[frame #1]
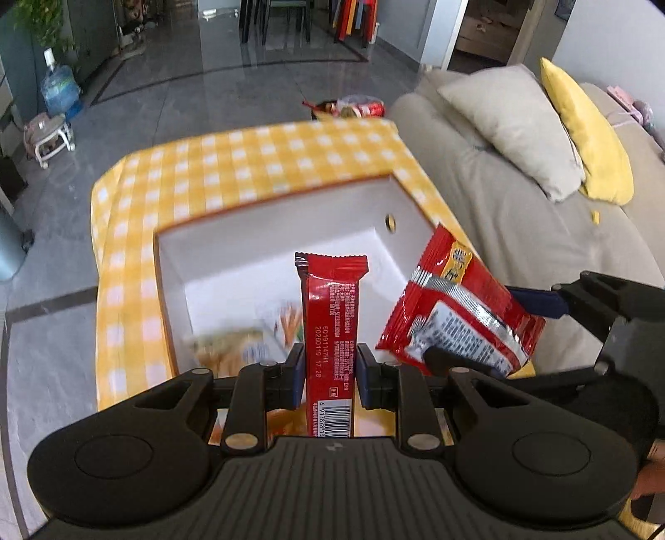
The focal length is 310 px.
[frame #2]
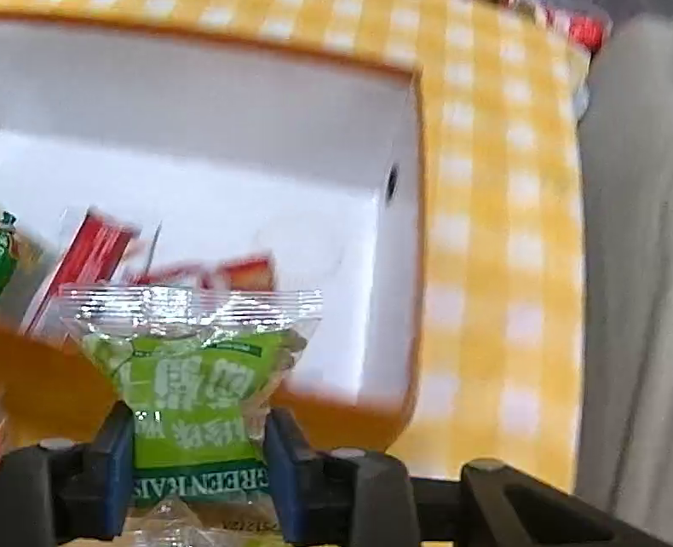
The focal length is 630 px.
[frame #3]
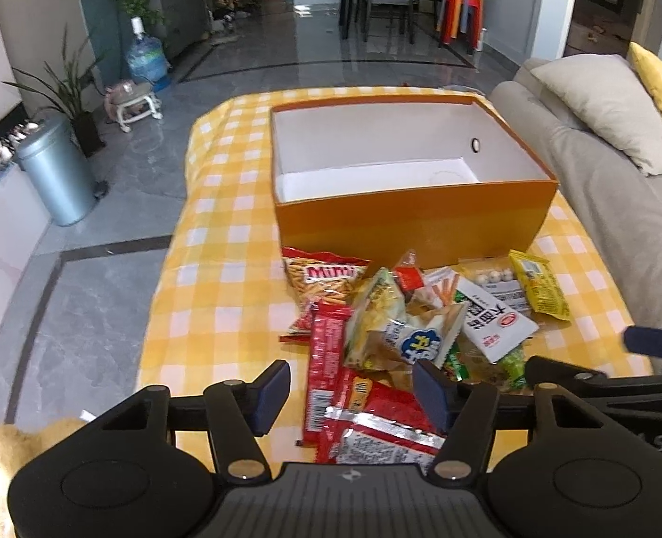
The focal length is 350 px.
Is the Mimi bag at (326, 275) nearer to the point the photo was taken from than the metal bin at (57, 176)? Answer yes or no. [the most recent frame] yes
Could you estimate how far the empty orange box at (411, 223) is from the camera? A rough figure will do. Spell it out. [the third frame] thirty-two centimetres
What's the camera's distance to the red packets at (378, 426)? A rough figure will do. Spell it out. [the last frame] twenty-five centimetres
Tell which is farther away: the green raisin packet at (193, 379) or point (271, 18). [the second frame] point (271, 18)
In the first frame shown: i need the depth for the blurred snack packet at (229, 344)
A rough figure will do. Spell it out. twenty-eight centimetres
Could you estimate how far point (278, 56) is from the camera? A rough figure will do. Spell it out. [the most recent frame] two hundred twenty-four centimetres
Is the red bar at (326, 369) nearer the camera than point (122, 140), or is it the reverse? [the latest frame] the red bar at (326, 369)
